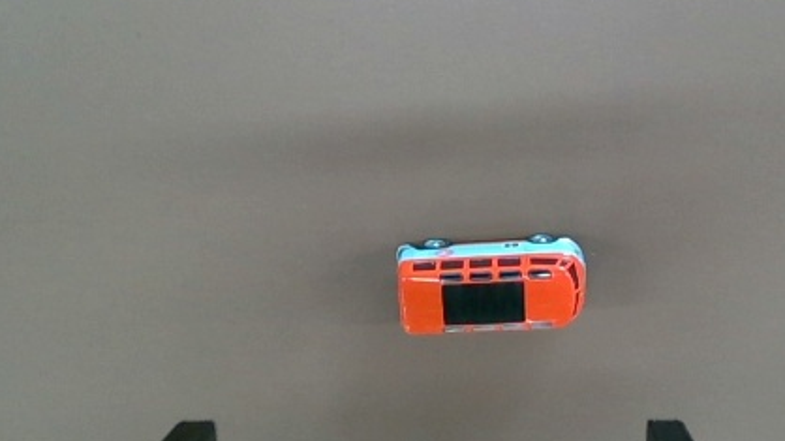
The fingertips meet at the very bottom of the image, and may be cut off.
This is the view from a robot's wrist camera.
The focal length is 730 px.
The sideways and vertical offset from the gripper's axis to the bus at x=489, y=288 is 16mm right and 41mm down.
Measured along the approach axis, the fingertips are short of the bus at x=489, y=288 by 281mm.
